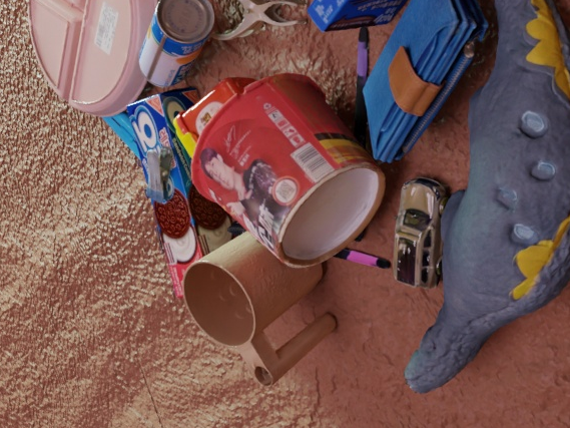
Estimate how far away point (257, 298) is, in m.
0.78
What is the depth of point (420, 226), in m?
0.73
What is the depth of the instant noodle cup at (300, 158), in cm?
75.7
